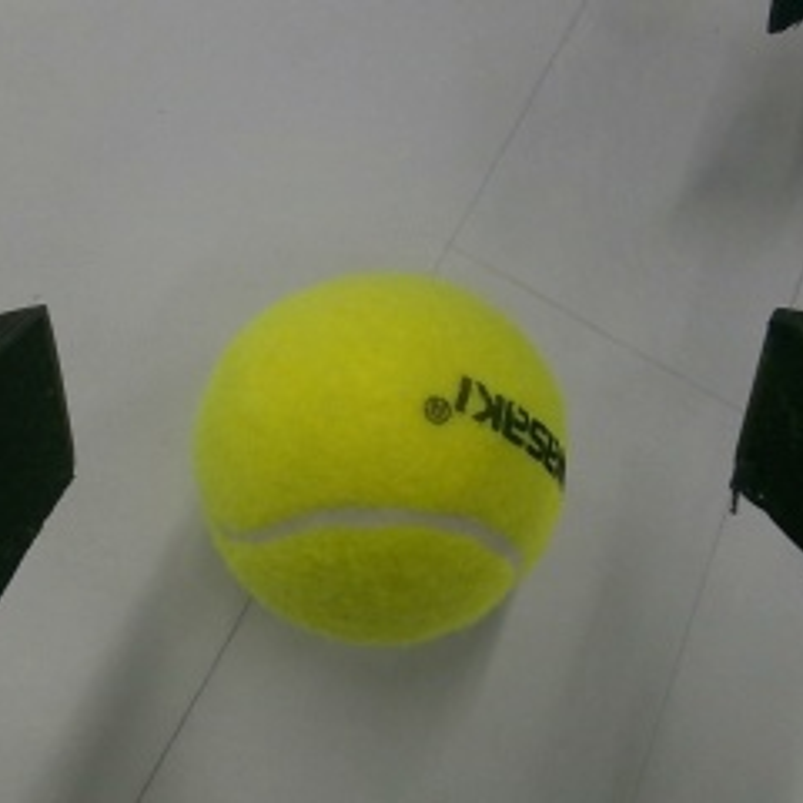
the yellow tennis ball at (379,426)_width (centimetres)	6.0
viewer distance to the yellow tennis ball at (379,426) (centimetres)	10.2
